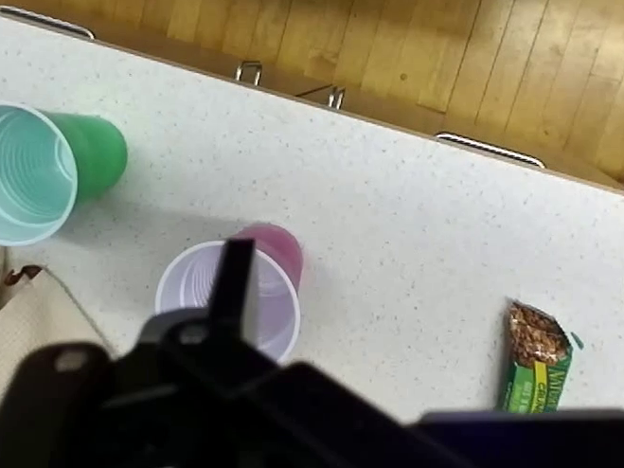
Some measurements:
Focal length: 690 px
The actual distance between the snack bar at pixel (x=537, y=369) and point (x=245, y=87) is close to two hundred ninety-eight millimetres.
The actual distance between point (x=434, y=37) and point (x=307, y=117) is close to eight hundred ninety-eight millimetres.
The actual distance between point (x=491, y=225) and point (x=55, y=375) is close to four hundred forty-one millimetres.
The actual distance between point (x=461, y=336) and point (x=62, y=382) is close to four hundred sixty-two millimetres.
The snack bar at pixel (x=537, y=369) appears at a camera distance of five hundred sixteen millimetres.
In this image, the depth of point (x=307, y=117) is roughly five hundred eight millimetres.
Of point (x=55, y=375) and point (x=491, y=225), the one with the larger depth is point (x=491, y=225).
